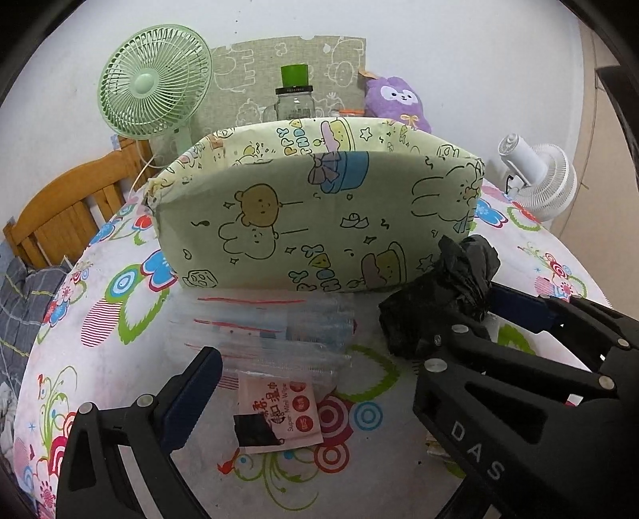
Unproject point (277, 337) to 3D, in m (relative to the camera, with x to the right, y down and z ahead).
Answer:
(-0.026, 0.034, 0.138)

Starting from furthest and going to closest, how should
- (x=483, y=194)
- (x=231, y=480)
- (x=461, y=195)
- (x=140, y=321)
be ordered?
(x=483, y=194) > (x=140, y=321) > (x=461, y=195) > (x=231, y=480)

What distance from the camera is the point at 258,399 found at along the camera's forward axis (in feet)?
0.368

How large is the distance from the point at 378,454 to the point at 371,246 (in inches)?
4.50

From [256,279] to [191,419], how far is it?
0.287 feet

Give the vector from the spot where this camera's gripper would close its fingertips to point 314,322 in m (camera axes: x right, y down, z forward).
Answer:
(-0.005, -0.009, 0.016)

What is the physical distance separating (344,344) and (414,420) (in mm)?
61

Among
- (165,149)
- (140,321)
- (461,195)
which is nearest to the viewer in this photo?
(461,195)

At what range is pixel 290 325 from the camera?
0.144 meters

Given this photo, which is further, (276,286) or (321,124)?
(321,124)

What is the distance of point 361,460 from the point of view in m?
0.095

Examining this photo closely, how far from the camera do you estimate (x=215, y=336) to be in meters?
0.142

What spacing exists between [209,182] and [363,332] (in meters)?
0.121

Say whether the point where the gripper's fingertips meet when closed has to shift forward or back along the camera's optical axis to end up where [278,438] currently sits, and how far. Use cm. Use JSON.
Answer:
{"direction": "back", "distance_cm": 3.1}

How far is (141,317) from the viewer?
160mm

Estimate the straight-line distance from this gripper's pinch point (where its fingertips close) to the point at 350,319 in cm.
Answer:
3.0

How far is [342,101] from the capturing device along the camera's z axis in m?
0.481

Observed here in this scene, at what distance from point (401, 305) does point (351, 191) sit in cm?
6.8

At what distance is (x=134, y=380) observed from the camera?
0.398ft

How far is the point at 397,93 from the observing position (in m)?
0.406

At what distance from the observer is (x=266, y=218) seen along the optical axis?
11.6 cm

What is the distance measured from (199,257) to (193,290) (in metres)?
0.032

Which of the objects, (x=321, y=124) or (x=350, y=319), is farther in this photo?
(x=321, y=124)

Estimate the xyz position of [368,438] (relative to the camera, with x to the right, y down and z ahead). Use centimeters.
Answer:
(2.3, 8.0, 10.3)

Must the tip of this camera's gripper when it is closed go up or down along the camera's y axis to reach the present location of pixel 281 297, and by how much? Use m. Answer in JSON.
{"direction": "up", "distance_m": 0.023}

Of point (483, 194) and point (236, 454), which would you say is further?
point (483, 194)

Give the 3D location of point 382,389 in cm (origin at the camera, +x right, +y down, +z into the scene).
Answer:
(3.3, 6.0, 12.2)
